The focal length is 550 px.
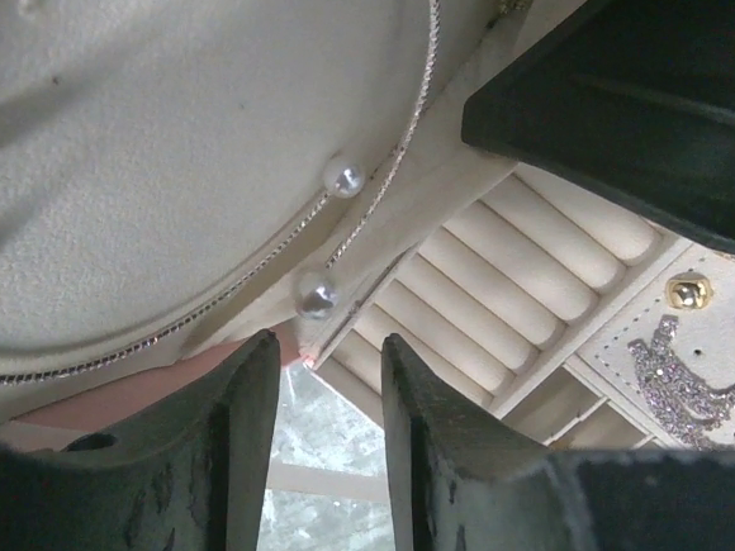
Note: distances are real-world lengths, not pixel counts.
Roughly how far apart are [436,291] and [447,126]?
6.2 centimetres

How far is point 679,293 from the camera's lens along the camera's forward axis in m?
0.172

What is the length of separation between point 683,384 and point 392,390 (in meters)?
0.126

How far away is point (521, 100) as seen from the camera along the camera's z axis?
0.136 metres

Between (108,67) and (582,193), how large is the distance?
14.5cm

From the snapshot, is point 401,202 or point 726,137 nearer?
point 726,137

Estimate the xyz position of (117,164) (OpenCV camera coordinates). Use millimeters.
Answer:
(-41, -18, 87)

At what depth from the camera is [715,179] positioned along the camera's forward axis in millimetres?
108

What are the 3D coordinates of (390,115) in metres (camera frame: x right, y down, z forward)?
(0.006, -0.043, 0.149)

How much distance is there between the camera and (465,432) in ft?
0.259

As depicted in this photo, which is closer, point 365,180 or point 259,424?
point 259,424

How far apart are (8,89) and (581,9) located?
0.111 m

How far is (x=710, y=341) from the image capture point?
0.174 meters

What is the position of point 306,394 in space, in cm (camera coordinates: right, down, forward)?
(-3.5, 6.7, 30.7)

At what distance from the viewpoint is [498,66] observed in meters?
0.152

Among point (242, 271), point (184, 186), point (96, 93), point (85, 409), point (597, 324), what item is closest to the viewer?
point (96, 93)

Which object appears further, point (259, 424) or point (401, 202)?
point (401, 202)

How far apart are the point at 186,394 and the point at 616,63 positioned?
0.361 ft

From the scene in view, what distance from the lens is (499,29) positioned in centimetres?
15.2

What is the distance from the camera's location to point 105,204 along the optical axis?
0.091 metres

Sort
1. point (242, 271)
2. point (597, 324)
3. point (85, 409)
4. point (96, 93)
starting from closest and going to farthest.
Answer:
point (96, 93) < point (85, 409) < point (242, 271) < point (597, 324)

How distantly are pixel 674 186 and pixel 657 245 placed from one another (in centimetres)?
6.5

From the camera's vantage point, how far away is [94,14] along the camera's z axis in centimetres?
6.8
